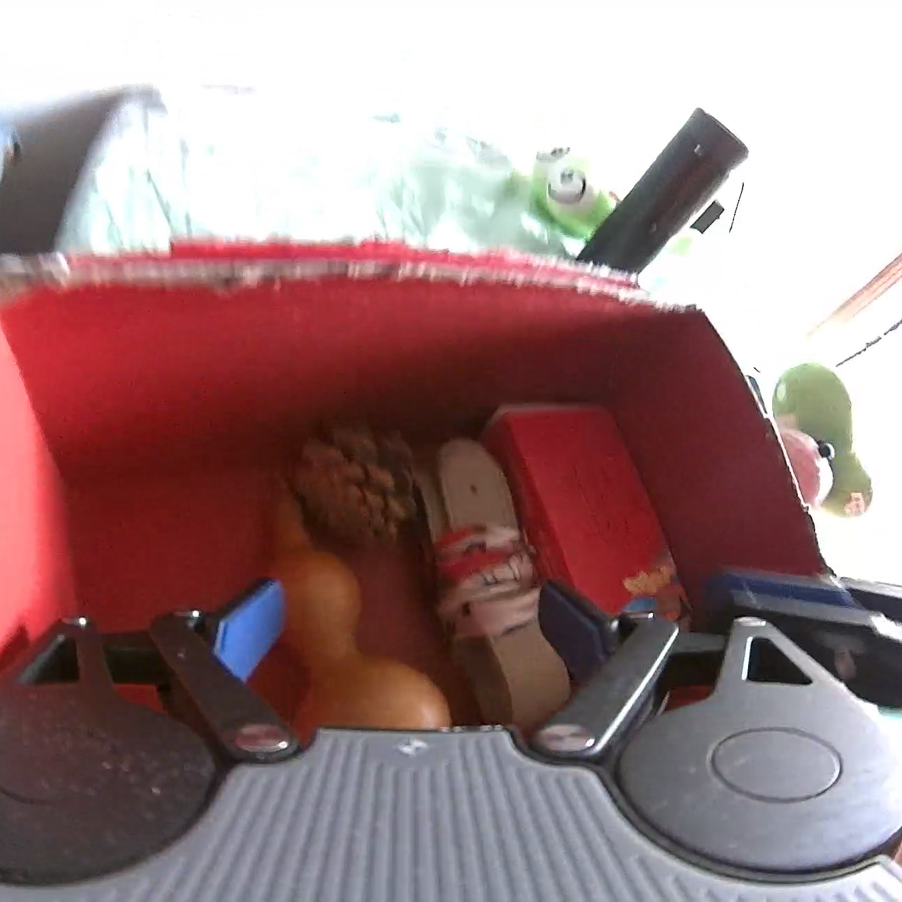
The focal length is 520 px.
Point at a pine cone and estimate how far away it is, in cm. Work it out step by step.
Position in the image: (356, 486)
Edges: (295, 469), (416, 506)
Apparent size = sqrt((416 - 295)**2 + (506 - 469)**2) = 127 px
Physical size ~ 5.4 cm
Depth = focal length * physical size / apparent size = 520 * 5.4 / 127 = 22.1 cm
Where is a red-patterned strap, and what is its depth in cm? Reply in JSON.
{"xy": [485, 556], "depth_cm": 22.0}
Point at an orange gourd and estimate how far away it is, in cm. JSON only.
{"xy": [332, 625], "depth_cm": 17.9}
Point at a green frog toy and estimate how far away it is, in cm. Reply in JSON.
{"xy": [568, 191], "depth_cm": 42.0}
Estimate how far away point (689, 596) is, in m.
0.25
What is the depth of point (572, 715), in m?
0.07
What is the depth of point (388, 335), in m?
0.17
